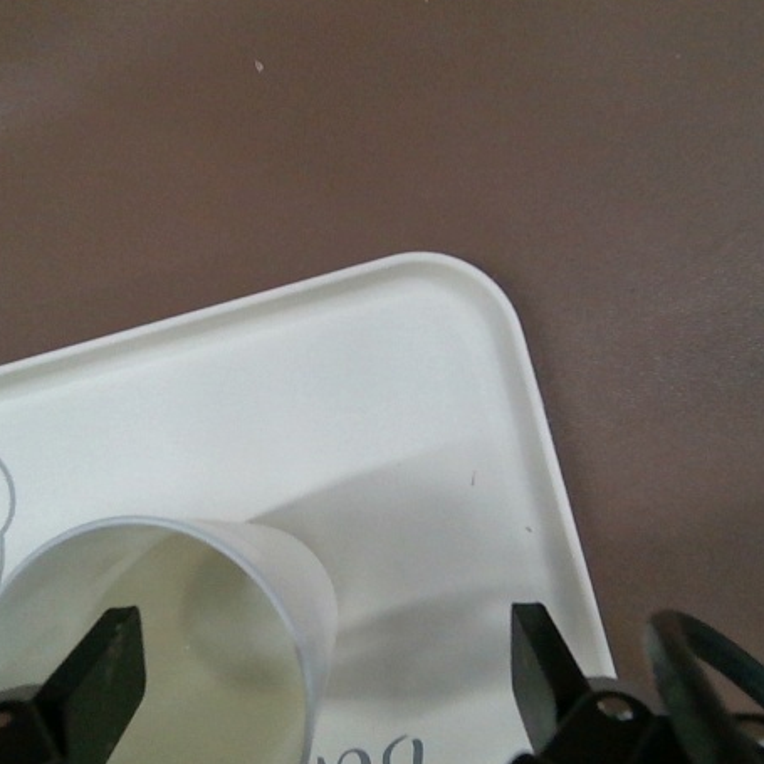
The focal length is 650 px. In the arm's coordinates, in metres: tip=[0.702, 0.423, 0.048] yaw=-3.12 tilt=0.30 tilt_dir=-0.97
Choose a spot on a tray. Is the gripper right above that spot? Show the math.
Tray: at (382, 380)
Where the gripper would land: (325, 617)
Gap right in the image ≈ 0.009 m
Gap up in the image ≈ 0.066 m
Image right, in the arm's axes = (cos(yaw), sin(yaw)) = (cos(-3.12), sin(-3.12)) = (-1.000, -0.022)
Image up, in the arm's axes = (-sin(yaw), cos(yaw)) = (0.022, -1.000)
Move = gap right * image right + gap up * image up = 0.009 * (-1.000, -0.022) + 0.066 * (0.022, -1.000) = (-0.008, -0.066) m
Goal = tip + move = (0.702, 0.423) + (-0.008, -0.066) = (0.694, 0.357) m
Length of the move = sqrt((-0.008)^2 + (-0.066)^2) = 0.066 m
Lined up (within 0.02 m)? 0.066 >= 0.02, so no
